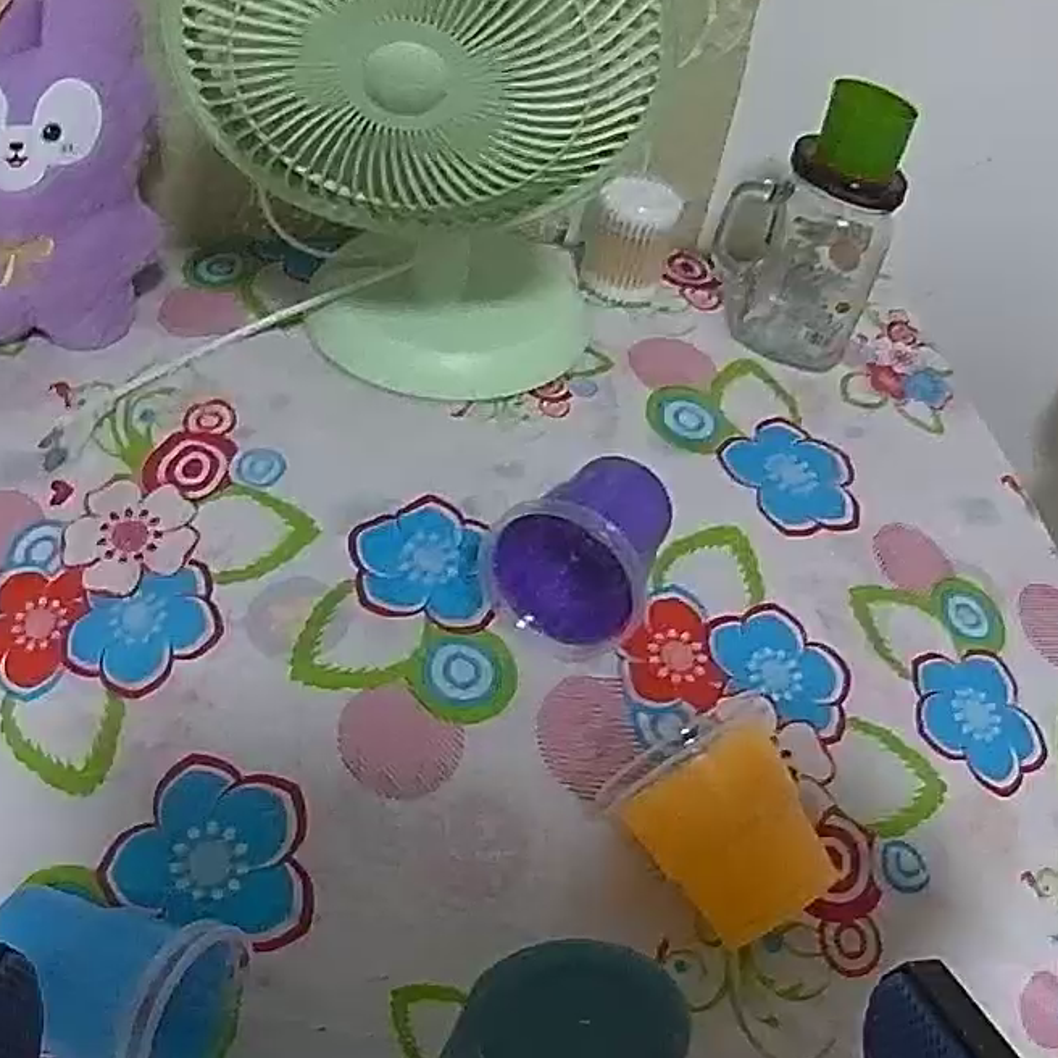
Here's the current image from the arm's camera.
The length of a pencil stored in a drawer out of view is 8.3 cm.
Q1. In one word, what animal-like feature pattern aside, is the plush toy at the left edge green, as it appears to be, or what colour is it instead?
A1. Purple

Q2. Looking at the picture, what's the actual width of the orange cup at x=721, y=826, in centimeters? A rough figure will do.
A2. 6 centimetres

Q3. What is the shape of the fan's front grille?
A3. It is round.

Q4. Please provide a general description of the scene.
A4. A table with a floral-patterned covering holds several plastic cups in different colours, some of them lying on their sides. Behind them stand a desk fan, a plush toy, a container of thin sticks and a glass jar with a handle. Parts of what appears to be a gripper are visible at the lower edges.

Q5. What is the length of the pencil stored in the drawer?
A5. 8.3 cm

